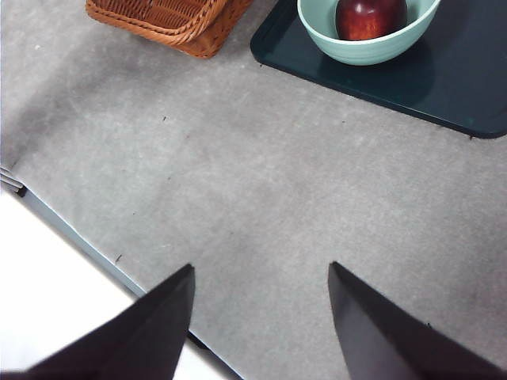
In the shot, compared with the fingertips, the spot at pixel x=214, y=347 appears lower.
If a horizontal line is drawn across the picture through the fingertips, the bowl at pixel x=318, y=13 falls above it.
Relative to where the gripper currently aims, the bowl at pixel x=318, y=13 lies 54 millimeters to the right and 104 millimeters up.
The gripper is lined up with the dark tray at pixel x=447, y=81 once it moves 161 millimeters to the right and 47 millimeters up.
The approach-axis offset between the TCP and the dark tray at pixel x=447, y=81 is 217 millimeters.
